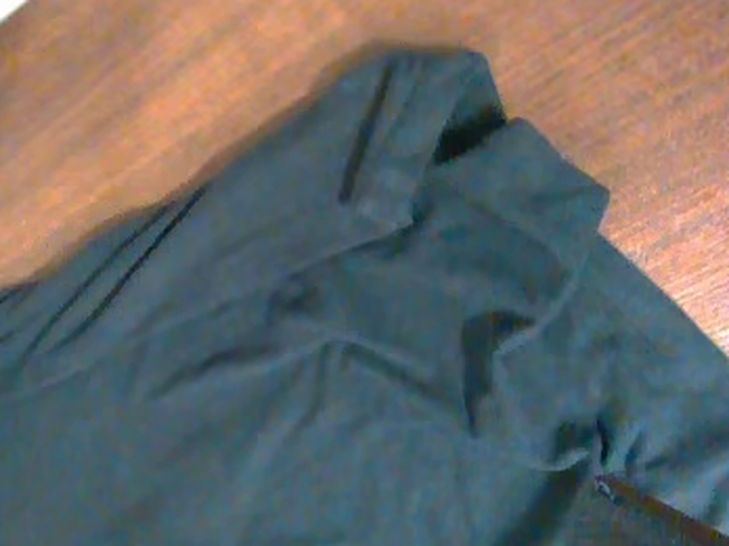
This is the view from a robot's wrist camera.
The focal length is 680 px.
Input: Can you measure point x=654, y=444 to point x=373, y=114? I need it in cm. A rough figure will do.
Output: Looks like 21cm.
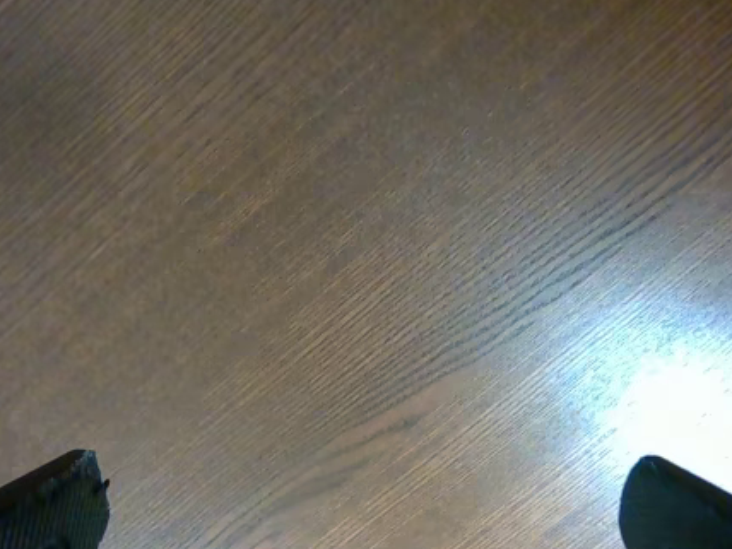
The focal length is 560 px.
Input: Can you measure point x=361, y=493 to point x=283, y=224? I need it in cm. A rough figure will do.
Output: Looks like 15cm.
